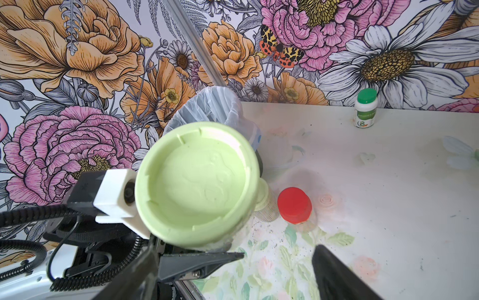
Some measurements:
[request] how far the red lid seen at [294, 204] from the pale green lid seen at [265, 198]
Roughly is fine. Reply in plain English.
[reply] From the red lid seen at [294, 204] to the pale green lid seen at [265, 198] it is 67 mm.
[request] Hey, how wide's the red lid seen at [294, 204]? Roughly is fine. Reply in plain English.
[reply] The real-world width of the red lid seen at [294, 204] is close to 68 mm.
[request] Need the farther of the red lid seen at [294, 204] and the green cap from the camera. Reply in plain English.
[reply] Checking the red lid seen at [294, 204] against the green cap, the farther from the camera turns out to be the green cap.
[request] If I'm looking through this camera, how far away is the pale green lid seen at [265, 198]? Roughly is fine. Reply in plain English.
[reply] In this image, the depth of the pale green lid seen at [265, 198] is roughly 394 mm.
